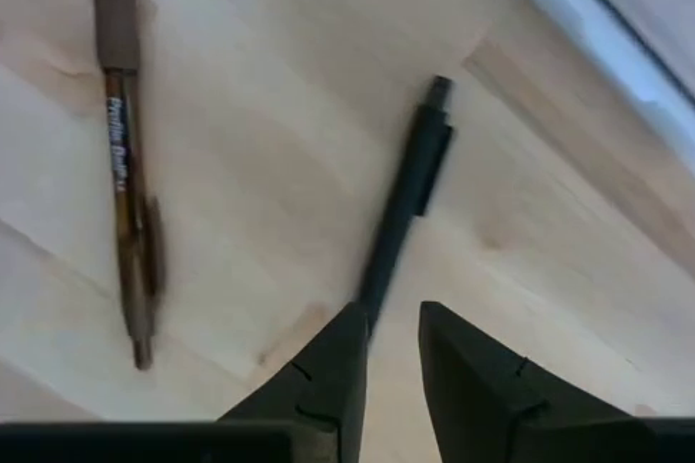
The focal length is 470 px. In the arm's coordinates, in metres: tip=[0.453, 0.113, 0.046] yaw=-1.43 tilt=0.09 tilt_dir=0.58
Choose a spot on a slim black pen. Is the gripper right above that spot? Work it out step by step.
Slim black pen: pixel (402, 193)
Going straight down, the gripper lands at: (396, 267)
Offset right in the picture ~ 0.000 m
Offset up in the picture ~ 0.024 m
Picture right, in the arm's axes = (cos(yaw), sin(yaw)) = (cos(-1.43), sin(-1.43)) = (0.140, -0.990)
Picture up, in the arm's axes = (-sin(yaw), cos(yaw)) = (0.990, 0.140)
Move = offset right * picture right + offset up * picture up = 0.000 * (0.140, -0.990) + 0.024 * (0.990, 0.140) = (0.024, 0.003) m
Target = tip + move = (0.453, 0.113) + (0.024, 0.003) = (0.477, 0.116) m
Distance to move = sqrt(0.024**2 + 0.003**2) = 0.024 m
Lined up (within 0.02 m)? 0.024 >= 0.02, so no
